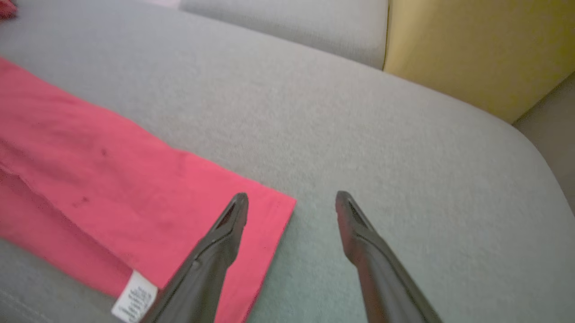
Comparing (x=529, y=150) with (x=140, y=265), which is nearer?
(x=140, y=265)

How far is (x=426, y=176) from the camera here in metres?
0.244

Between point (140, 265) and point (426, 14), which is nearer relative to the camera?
point (140, 265)

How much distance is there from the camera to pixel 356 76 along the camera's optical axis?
34.5cm

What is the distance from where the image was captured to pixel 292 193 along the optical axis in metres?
0.208

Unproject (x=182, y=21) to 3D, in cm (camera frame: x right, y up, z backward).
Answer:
(-18.1, 27.1, -37.1)

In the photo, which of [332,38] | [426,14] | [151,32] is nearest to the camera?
[151,32]

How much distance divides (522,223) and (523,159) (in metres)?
0.139

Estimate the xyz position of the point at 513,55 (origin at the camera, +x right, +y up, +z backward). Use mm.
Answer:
(405, 224, -377)

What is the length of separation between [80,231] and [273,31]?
1.795 feet

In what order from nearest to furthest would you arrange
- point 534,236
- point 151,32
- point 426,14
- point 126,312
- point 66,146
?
point 126,312 → point 66,146 → point 534,236 → point 151,32 → point 426,14

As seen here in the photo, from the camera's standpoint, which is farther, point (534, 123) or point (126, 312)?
point (534, 123)

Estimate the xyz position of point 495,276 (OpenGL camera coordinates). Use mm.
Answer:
(188, -88, -195)

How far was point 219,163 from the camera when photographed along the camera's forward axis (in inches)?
8.41

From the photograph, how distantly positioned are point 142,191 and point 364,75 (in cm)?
34.6

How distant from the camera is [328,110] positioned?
27.7 centimetres

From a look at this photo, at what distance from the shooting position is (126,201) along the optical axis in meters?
0.172

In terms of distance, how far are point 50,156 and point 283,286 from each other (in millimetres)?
219

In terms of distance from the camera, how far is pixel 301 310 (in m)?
0.166

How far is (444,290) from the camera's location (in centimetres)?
18.2

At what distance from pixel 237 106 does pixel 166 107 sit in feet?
0.250

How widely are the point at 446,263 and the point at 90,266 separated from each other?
28.4 cm

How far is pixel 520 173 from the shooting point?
0.932 feet
